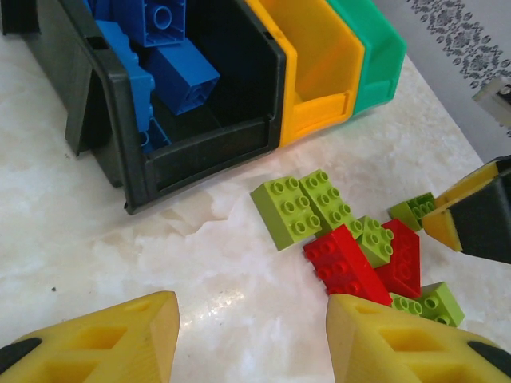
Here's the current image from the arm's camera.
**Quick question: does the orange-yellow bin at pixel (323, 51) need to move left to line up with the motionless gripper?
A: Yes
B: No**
A

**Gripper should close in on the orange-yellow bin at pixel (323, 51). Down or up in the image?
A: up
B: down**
A

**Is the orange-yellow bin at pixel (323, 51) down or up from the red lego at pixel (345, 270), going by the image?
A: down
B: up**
B

